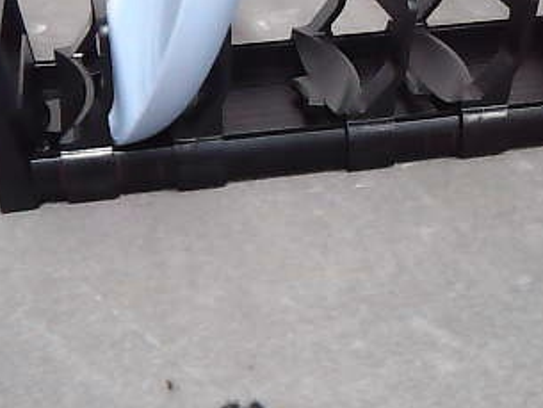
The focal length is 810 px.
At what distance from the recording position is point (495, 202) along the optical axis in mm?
364

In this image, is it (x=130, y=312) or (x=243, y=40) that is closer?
(x=130, y=312)

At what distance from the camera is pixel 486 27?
486 mm

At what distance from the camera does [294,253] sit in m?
0.331

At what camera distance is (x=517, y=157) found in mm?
395

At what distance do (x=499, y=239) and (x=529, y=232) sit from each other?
1.4 cm

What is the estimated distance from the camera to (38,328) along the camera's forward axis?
29.1 centimetres

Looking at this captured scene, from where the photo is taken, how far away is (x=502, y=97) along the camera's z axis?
0.394m

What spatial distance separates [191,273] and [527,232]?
0.142 m

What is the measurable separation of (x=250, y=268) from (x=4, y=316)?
9.6 centimetres

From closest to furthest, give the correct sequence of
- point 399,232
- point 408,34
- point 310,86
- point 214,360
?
point 214,360 < point 399,232 < point 408,34 < point 310,86

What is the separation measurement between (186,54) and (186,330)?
10.2 centimetres

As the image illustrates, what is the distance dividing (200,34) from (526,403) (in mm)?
170

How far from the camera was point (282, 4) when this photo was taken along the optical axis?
558 millimetres

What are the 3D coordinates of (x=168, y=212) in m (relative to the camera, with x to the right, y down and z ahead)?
(-0.045, 0.004, 0.354)

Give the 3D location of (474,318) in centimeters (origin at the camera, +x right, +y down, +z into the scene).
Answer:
(7.5, 4.2, 30.0)

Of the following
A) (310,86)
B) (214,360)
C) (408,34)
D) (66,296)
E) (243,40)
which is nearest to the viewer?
(214,360)

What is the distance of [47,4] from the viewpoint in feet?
1.823

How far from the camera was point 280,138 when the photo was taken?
0.372 m

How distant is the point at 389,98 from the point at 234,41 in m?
0.152

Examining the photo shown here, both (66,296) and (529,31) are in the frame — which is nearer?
(66,296)

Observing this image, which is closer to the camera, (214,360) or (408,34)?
(214,360)

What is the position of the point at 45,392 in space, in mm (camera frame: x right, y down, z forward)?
(-76, 63, 265)
